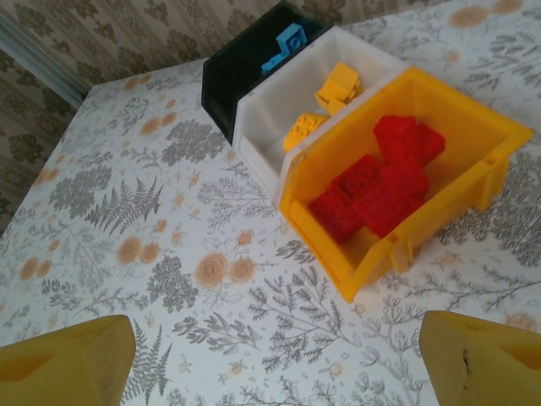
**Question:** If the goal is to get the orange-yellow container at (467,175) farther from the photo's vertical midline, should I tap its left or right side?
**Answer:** left

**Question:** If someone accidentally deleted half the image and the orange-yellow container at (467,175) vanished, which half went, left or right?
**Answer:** right

